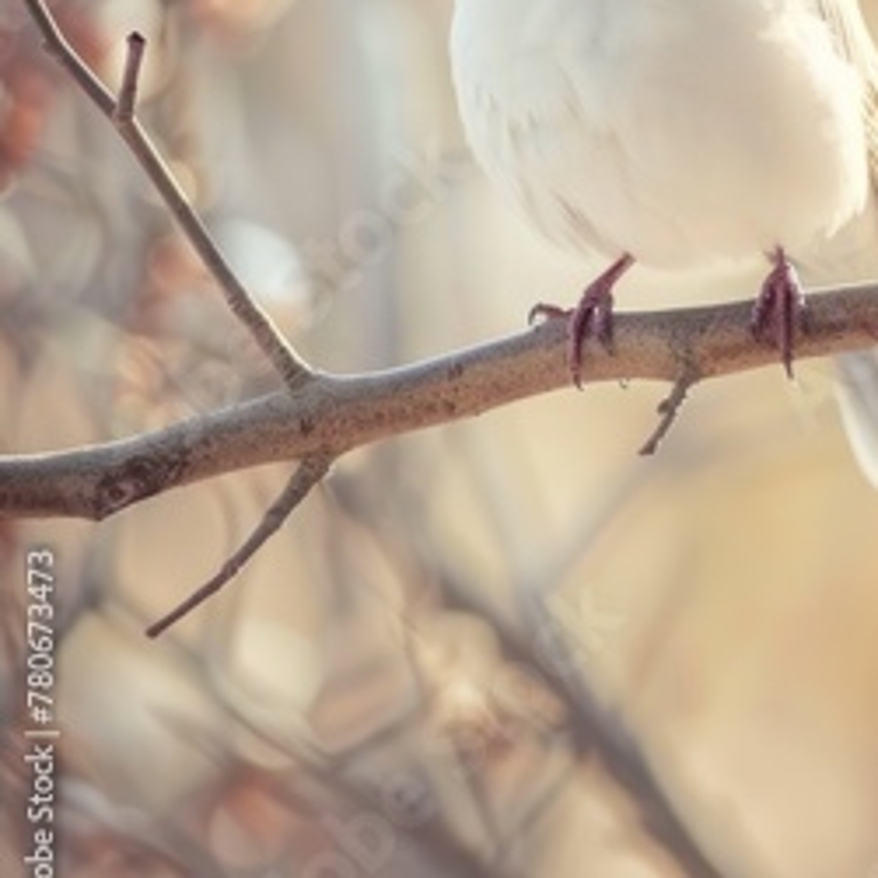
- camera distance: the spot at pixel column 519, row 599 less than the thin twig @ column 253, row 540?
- no
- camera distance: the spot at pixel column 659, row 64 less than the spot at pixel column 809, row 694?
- yes
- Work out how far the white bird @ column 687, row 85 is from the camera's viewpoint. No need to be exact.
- 54 cm
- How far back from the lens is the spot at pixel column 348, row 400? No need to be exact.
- 50 cm
